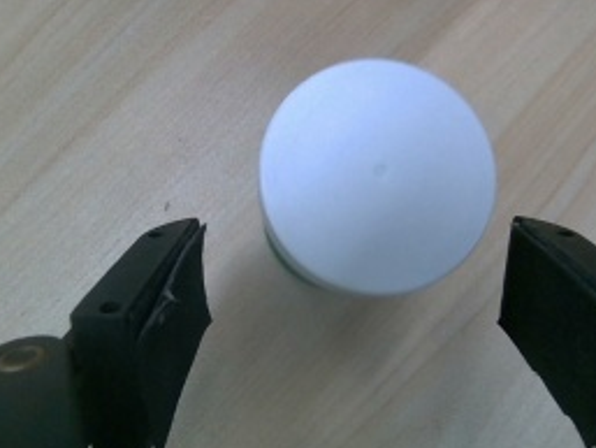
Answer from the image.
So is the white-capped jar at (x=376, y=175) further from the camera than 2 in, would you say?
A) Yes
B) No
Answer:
A) Yes
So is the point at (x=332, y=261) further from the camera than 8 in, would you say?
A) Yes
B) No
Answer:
B) No
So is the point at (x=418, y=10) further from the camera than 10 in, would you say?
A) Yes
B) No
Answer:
B) No
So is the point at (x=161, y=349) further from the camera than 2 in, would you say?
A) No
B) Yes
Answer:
B) Yes
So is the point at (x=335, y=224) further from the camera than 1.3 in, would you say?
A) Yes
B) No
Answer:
A) Yes
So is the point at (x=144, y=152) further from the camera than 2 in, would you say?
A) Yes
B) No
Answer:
A) Yes
